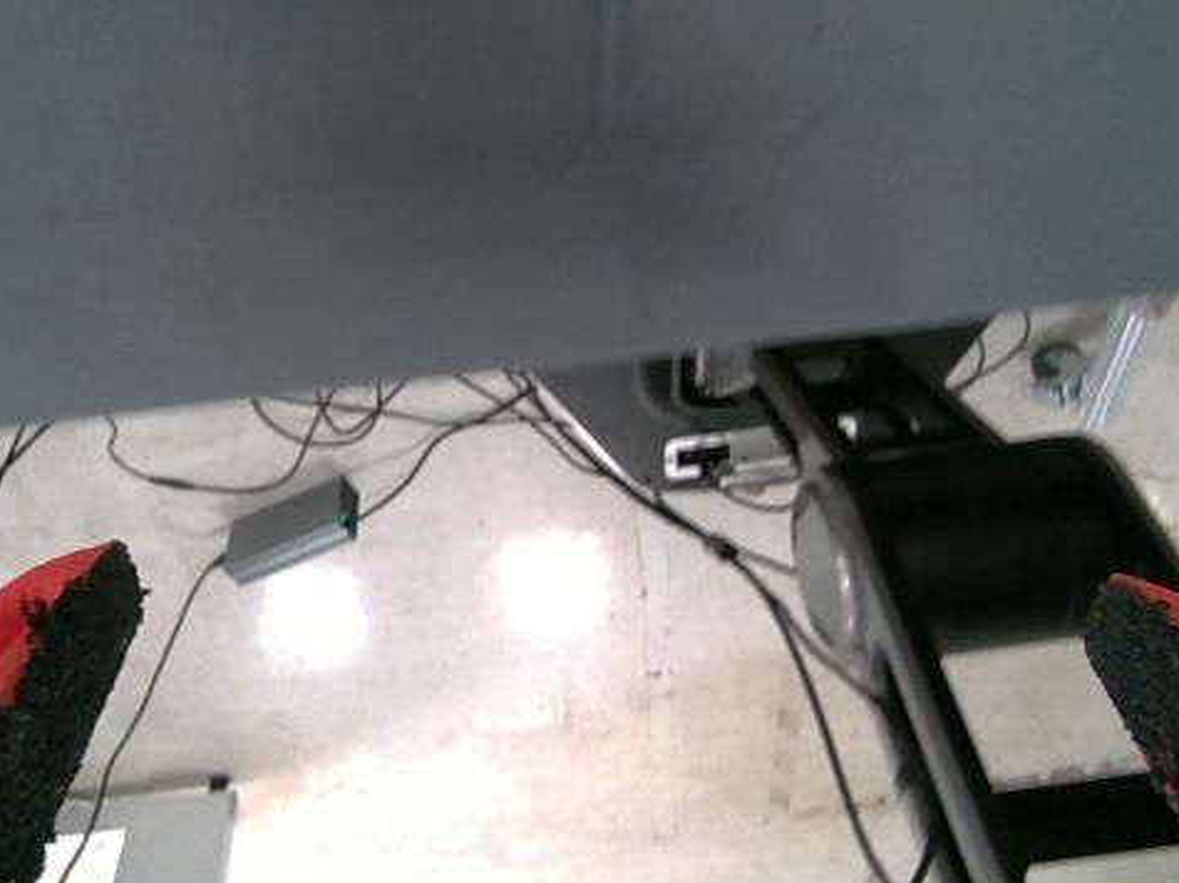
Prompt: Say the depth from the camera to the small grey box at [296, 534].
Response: Approx. 53.6 in.

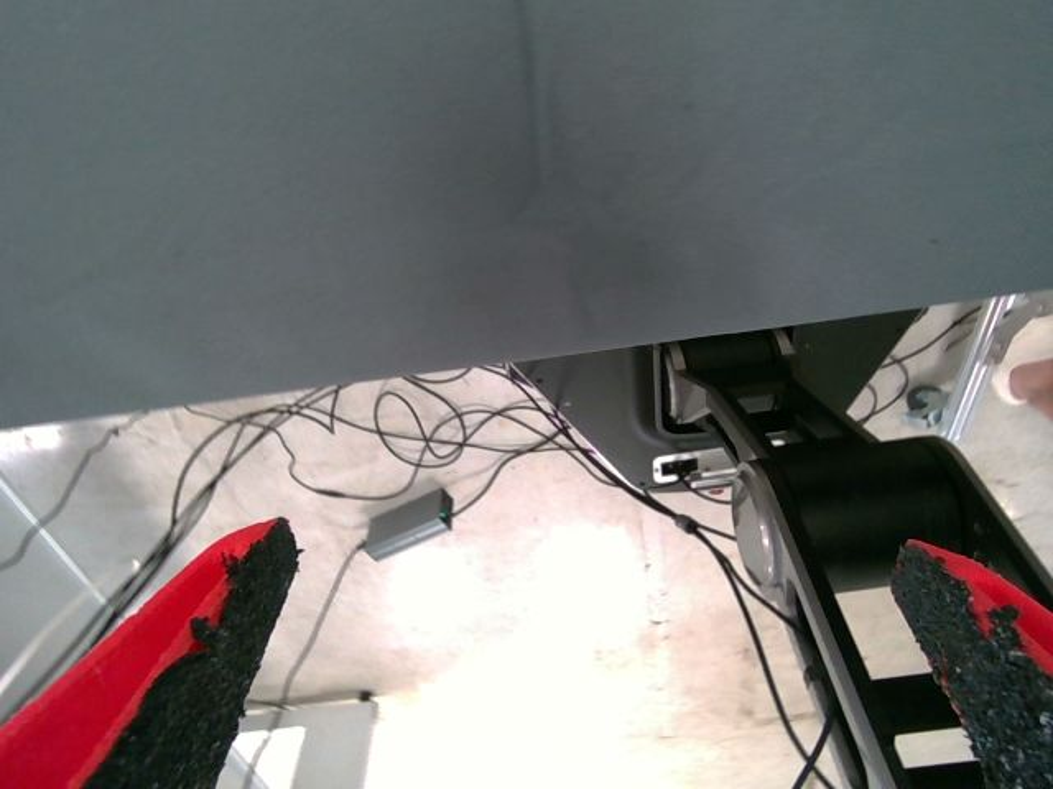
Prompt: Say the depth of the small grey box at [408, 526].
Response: Approx. 53.9 in.

